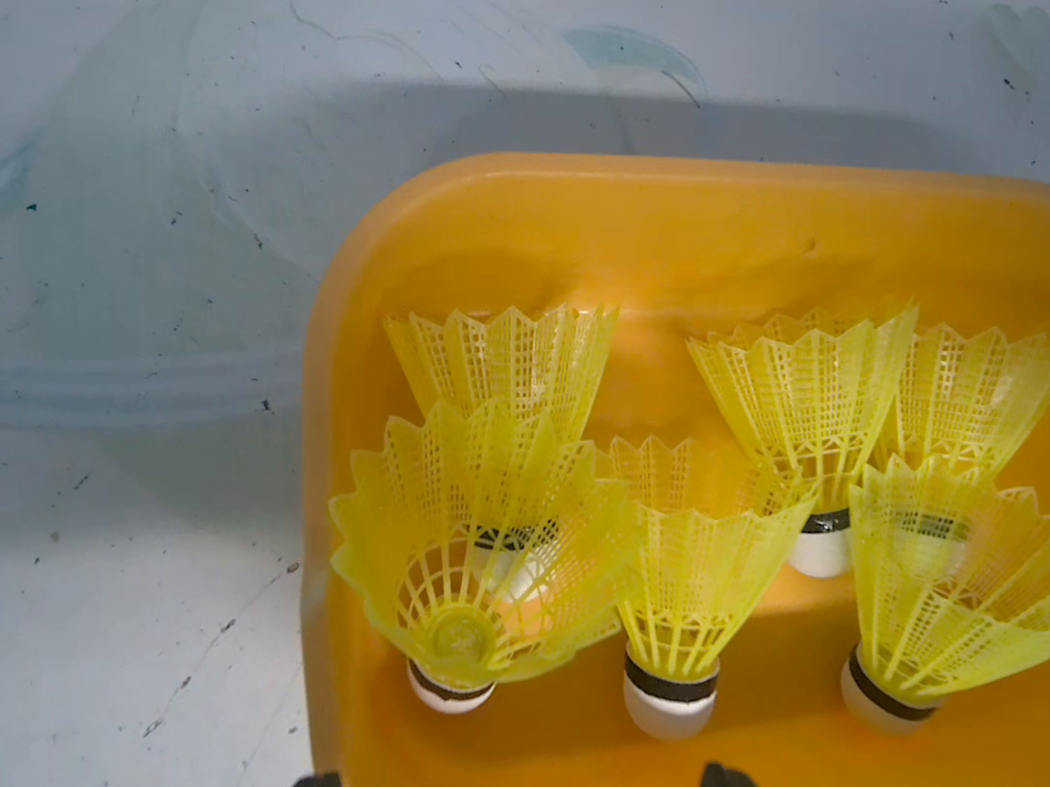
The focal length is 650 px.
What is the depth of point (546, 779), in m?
0.19
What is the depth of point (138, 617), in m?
0.18
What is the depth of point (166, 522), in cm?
18.4
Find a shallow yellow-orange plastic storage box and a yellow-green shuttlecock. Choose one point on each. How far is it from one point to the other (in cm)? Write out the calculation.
Shallow yellow-orange plastic storage box: pixel (511, 778), depth ≈ 19.0 cm
Yellow-green shuttlecock: pixel (485, 557), depth ≈ 17.0 cm
Gap across the image ≈ 6.5 cm
Depth gap = 19.0 - 17.0 = 2.0 cm
Straight-line distance = √(gap across the image² + depth gap²) = √(6.5² + 2.0²) = 6.8 cm
